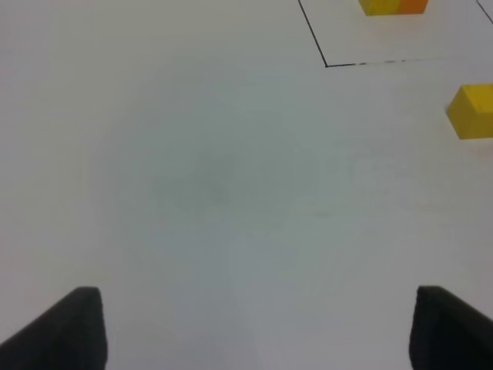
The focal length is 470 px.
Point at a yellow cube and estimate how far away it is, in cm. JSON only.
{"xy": [470, 112], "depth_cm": 43.8}
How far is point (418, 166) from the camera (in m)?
0.429
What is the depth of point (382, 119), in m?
0.462
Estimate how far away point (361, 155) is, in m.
0.435
